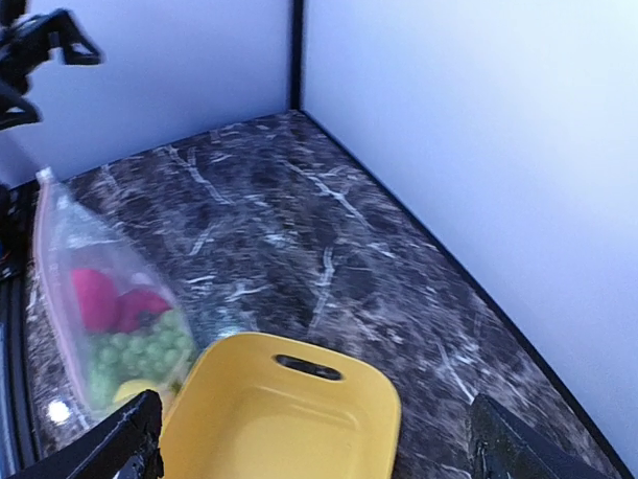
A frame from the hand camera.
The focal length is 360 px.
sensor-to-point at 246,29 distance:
0.744 m.
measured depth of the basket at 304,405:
0.419 m.
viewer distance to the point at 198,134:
0.820 m.
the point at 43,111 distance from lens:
0.592 m.
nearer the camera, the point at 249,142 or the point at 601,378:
The point at 601,378.
